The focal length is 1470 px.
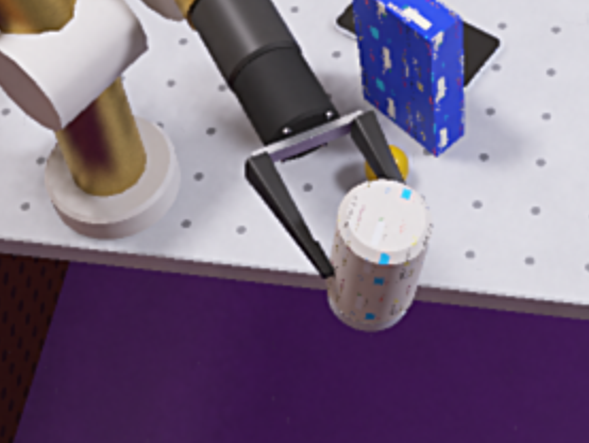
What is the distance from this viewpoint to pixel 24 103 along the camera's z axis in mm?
1171

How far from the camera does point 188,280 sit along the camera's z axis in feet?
7.747

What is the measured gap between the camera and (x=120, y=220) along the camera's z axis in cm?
127.5

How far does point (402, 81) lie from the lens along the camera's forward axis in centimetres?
126.2

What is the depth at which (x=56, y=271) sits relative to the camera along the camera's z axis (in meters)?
2.345

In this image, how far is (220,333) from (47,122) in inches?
46.12

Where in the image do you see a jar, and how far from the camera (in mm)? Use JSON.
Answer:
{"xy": [377, 254], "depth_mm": 961}

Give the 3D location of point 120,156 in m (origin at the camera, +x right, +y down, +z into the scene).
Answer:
(-0.148, -0.055, 1.247)

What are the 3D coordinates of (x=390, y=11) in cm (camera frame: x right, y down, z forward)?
(7.8, -17.0, 119.2)

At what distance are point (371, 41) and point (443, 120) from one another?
3.66 inches

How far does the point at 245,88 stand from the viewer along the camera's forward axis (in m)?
1.068

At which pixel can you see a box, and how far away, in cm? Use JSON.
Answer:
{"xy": [409, 56], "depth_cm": 121.8}

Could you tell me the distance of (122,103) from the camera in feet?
3.973

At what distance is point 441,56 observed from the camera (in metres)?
1.198
